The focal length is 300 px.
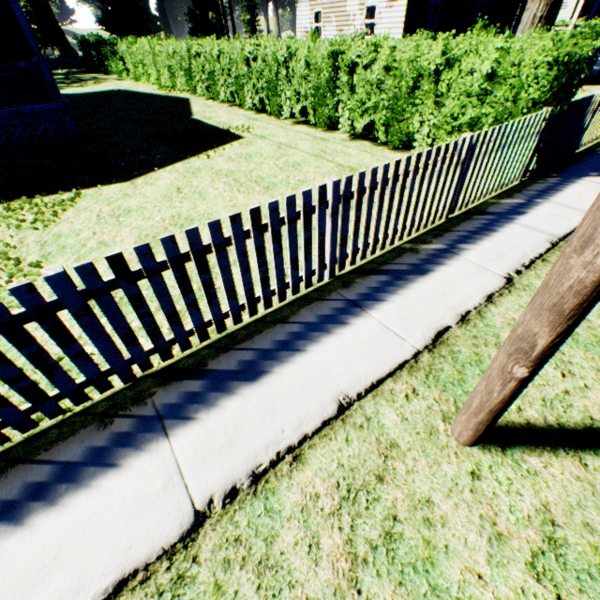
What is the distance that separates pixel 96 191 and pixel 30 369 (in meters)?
4.95

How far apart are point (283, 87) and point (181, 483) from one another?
11.6m

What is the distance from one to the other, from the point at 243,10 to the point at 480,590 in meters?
66.4

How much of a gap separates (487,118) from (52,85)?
11.6 metres

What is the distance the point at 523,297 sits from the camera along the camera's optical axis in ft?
11.2

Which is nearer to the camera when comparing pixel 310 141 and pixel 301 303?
pixel 301 303

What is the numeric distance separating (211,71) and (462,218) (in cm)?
1398

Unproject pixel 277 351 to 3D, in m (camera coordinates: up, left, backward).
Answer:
(-0.50, 0.22, -2.96)

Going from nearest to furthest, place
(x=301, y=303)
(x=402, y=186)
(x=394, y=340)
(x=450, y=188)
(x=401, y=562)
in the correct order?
(x=401, y=562), (x=394, y=340), (x=301, y=303), (x=402, y=186), (x=450, y=188)

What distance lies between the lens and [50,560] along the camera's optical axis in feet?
5.98

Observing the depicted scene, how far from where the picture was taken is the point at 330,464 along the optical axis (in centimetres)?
216

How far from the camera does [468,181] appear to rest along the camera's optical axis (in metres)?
4.75

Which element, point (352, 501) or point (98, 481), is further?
point (98, 481)

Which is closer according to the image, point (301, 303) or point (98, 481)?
point (98, 481)

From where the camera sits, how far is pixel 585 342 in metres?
2.90

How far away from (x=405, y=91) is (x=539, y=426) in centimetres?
743

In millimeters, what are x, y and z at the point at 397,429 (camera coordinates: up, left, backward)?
(-1011, -763, -2336)

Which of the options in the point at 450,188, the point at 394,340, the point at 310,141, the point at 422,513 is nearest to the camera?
the point at 422,513

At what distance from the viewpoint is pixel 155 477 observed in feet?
7.04

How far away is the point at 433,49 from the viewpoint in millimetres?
6254

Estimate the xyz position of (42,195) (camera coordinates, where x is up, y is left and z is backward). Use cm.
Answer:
(223, 549, -639)

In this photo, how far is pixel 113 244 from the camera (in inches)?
189

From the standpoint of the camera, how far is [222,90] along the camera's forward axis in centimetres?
1338
